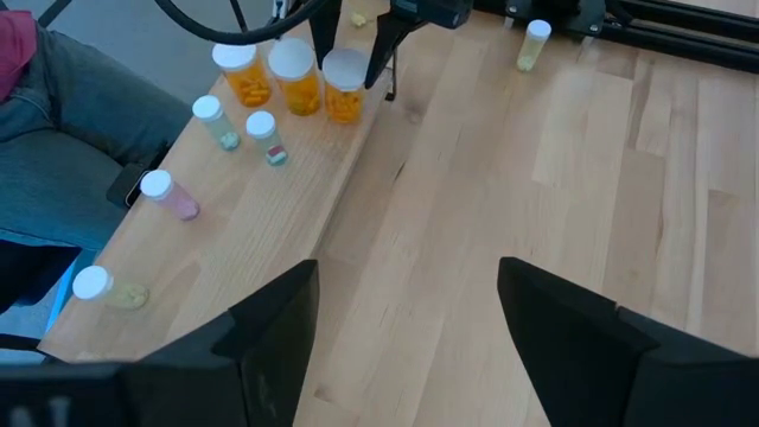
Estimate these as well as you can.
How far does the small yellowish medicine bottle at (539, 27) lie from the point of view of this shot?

451 millimeters

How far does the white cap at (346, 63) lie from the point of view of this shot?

362 millimeters

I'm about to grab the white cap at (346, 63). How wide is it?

40 millimeters

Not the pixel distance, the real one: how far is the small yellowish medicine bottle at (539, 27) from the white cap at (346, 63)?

249 millimeters

